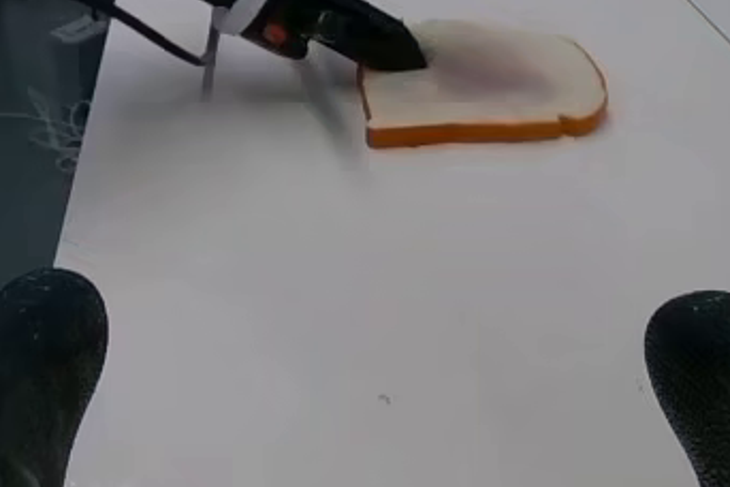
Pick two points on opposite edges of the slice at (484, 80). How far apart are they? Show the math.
Physical size ≈ 13.9 cm
Opposite edges: (361, 87), (602, 74)
Size in pixels = √((602 − 361)² + (87 − 74)²) = 241 px
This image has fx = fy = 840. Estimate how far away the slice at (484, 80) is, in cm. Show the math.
Depth = focal length × physical size / size in pixels = 840 × 13.9 / 241 = 48.4 cm
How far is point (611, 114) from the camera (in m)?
0.448
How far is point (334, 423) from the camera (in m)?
0.290
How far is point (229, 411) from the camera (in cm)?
29.4
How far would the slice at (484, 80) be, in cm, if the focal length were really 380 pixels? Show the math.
Depth = focal length × physical size / size in pixels = 380 × 13.9 / 241 = 21.9 cm
